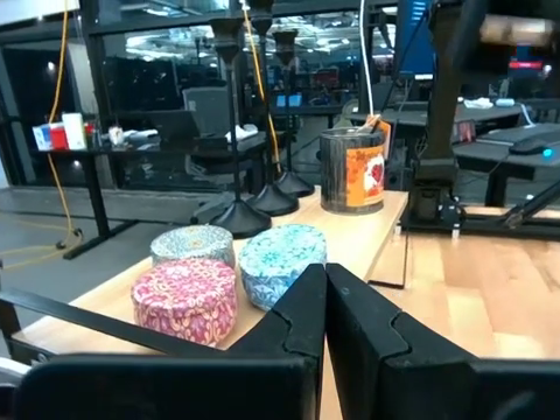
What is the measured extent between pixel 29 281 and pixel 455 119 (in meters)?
2.485

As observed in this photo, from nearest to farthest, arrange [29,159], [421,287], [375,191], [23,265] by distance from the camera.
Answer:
[375,191] < [421,287] < [23,265] < [29,159]

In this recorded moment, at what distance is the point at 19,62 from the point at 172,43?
1563 mm

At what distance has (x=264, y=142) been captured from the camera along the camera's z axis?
238.6 centimetres

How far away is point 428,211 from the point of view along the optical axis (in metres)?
0.749

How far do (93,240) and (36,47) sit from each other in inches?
87.64

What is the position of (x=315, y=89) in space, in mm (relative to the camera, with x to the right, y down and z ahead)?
(331, -1117, 3499)

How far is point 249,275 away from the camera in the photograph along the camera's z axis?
24.7 centimetres

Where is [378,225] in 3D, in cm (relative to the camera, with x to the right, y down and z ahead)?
(10.6, 1.7, 40.5)

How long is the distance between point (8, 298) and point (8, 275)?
268.5 cm

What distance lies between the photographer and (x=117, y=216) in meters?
3.385

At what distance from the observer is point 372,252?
343mm

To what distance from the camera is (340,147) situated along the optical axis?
418 millimetres

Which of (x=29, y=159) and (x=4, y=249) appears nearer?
(x=4, y=249)

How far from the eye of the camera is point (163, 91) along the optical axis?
369.0 centimetres

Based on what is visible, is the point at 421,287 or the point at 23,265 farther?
the point at 23,265

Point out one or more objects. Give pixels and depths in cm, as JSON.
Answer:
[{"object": "orange-labelled can", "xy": [354, 169], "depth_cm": 41.9}]

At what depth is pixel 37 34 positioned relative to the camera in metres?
3.644
